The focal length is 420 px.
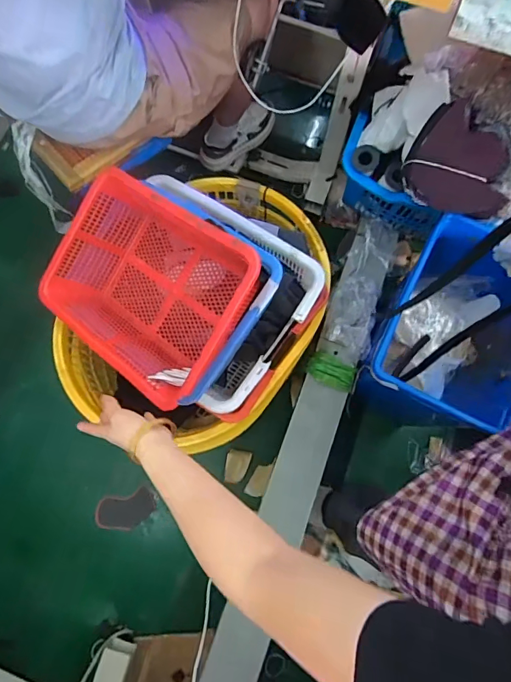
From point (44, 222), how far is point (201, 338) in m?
0.823

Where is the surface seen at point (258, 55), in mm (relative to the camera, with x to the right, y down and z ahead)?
(6, -599, 853)

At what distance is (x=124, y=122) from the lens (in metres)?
0.735

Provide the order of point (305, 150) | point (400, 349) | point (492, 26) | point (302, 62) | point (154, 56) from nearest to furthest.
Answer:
point (492, 26) → point (154, 56) → point (400, 349) → point (302, 62) → point (305, 150)

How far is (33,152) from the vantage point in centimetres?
82.6

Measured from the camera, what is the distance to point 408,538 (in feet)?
2.020

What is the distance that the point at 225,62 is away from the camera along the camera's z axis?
2.553 ft

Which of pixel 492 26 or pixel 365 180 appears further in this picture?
pixel 365 180

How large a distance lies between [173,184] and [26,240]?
689mm

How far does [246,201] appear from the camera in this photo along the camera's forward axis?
3.168ft

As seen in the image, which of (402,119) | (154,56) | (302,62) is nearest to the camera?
(154,56)

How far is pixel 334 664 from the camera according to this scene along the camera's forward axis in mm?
269

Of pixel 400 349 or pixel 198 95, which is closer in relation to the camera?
pixel 198 95

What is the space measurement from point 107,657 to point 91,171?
0.991 meters

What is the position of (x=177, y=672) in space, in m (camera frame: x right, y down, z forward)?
(-0.178, 0.749, 0.995)

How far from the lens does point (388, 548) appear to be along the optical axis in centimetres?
63.3

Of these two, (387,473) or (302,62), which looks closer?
(387,473)

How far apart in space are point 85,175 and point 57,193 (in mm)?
177

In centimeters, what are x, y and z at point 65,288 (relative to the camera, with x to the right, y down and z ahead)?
(-37.0, -10.5, 81.9)

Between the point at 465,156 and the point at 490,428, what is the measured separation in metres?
0.502

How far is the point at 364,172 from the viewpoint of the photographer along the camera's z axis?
2.833 ft

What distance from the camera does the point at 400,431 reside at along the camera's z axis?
3.773ft

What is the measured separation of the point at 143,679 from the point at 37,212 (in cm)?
126.7
